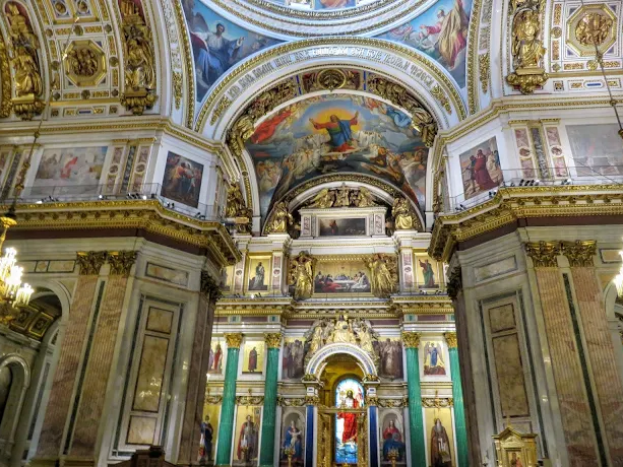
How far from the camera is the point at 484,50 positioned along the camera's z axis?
44.3 feet

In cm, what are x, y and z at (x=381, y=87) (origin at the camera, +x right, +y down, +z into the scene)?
(221, -460, 1620)

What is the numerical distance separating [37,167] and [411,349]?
13298mm

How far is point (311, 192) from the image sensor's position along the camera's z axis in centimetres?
2252

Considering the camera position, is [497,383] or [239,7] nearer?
[497,383]

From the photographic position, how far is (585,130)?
12566mm

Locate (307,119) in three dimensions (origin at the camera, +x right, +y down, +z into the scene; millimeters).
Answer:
(-147, -4144, 18626)

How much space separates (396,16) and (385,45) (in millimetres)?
828

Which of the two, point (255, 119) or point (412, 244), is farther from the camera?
point (412, 244)

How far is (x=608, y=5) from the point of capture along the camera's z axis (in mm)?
12822

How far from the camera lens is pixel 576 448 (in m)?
9.34

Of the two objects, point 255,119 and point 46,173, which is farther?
point 255,119

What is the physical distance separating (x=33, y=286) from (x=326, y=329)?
34.7ft

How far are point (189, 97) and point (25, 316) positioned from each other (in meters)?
7.24

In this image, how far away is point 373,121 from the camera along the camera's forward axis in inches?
735

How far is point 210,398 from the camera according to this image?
1839 centimetres

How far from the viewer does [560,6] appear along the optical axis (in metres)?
12.9

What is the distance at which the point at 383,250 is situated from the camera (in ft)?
68.4

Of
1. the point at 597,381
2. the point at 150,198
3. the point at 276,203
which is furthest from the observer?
the point at 276,203

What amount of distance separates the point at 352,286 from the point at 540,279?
1042cm

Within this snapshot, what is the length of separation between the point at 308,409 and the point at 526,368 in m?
9.70

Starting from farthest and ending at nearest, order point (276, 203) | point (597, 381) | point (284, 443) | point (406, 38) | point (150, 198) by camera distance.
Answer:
point (276, 203) > point (284, 443) > point (406, 38) > point (150, 198) > point (597, 381)

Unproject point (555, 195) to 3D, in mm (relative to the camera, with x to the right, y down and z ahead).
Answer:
(5281, -825, 11109)
